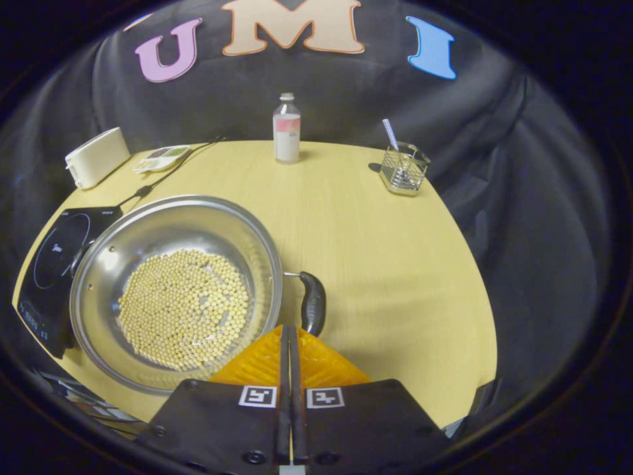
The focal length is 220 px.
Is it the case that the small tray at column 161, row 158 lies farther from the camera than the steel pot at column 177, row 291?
Yep
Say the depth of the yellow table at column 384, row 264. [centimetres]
About 29.8 cm
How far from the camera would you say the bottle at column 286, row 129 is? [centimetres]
About 40.5 cm
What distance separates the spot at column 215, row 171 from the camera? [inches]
About 17.3 in
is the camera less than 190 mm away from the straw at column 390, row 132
Nope
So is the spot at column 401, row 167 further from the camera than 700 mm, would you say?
Nope
